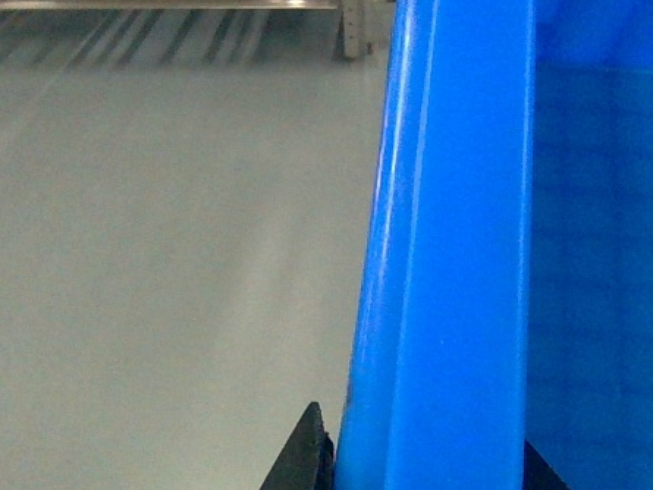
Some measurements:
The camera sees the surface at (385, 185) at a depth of 9 cm.
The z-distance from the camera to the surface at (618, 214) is 24 cm.
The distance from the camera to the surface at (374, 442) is 7 cm.
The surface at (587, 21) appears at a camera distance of 25 cm.
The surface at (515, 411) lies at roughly 6 cm from the camera.
